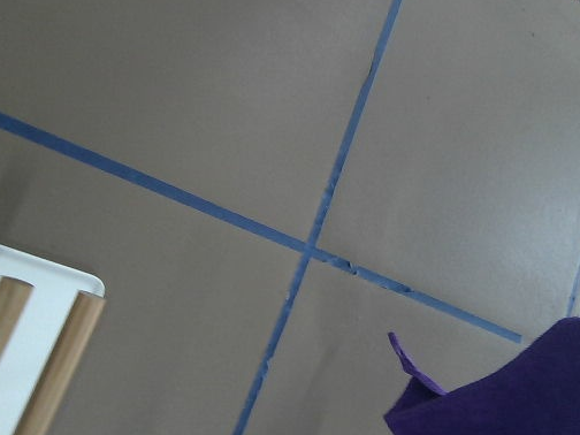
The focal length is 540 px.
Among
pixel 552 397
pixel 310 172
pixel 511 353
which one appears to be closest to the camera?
pixel 552 397

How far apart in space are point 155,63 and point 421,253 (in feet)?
1.040

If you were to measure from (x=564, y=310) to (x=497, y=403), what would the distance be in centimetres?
39.7

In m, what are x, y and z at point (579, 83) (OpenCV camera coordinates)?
(0.354, -0.164, 0.660)

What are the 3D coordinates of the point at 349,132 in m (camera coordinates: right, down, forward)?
(0.054, -0.078, 0.491)

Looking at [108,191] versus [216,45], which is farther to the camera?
[216,45]

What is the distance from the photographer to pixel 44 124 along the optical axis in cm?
36.1

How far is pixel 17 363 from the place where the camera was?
364 mm

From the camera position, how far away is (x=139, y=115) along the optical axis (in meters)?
0.393

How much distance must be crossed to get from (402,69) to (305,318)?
254 mm

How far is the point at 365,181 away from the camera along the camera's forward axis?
0.505 metres

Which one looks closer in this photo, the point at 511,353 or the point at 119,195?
the point at 119,195

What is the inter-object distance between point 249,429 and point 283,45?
0.329 meters

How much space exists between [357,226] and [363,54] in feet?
0.520

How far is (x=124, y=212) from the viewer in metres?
0.393

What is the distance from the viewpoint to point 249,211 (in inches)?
17.53

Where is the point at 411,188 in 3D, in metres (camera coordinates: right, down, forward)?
(0.120, -0.029, 0.534)

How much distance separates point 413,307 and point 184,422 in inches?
9.89

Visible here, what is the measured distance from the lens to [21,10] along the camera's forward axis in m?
0.349

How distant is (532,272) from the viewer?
0.640 m

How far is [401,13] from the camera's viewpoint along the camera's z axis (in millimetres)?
512

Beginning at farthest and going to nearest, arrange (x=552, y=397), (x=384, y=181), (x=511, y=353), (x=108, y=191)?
(x=511, y=353)
(x=384, y=181)
(x=108, y=191)
(x=552, y=397)
